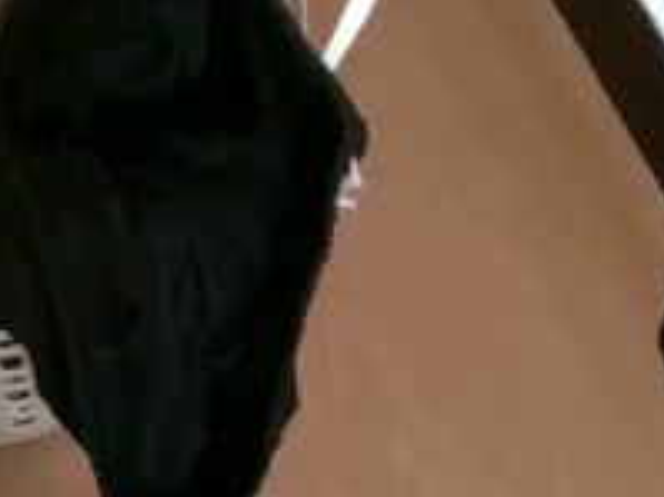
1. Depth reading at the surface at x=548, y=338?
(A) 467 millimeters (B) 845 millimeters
(B)
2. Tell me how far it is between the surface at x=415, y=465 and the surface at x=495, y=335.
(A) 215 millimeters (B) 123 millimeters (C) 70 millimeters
(B)
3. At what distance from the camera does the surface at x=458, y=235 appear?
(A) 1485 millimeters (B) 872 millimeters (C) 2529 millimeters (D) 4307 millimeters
(B)
